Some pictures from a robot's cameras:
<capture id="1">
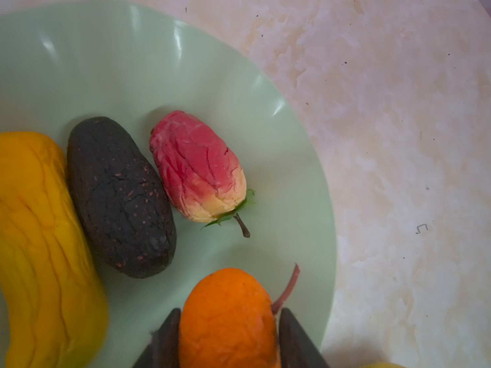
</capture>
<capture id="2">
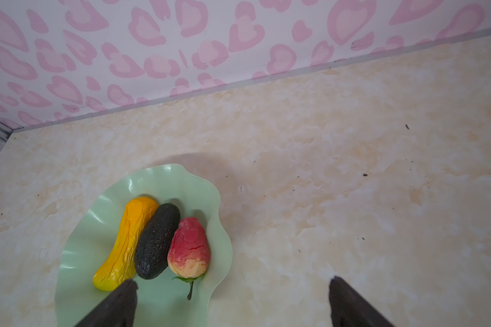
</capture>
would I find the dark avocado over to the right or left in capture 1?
left

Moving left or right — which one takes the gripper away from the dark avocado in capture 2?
right

